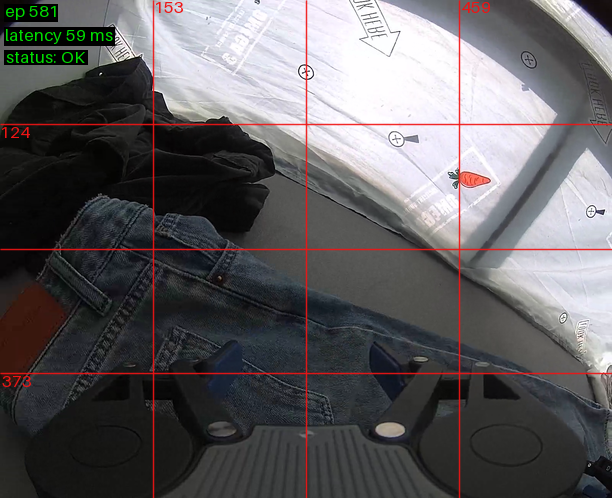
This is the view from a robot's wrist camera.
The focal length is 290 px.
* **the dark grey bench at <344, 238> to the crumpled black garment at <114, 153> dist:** 31.4 cm
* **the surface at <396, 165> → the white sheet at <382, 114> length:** 9.2 cm
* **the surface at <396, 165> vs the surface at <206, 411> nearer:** The surface at <206, 411>
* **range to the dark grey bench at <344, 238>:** 40.7 cm
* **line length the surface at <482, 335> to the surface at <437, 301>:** 9.6 cm
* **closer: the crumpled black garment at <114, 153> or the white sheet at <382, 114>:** The crumpled black garment
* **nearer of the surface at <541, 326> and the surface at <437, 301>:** The surface at <437, 301>
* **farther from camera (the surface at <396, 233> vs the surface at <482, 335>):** The surface at <396, 233>
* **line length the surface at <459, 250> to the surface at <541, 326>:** 29.4 cm
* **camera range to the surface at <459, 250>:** 48.1 cm
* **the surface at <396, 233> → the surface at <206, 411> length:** 47.1 cm
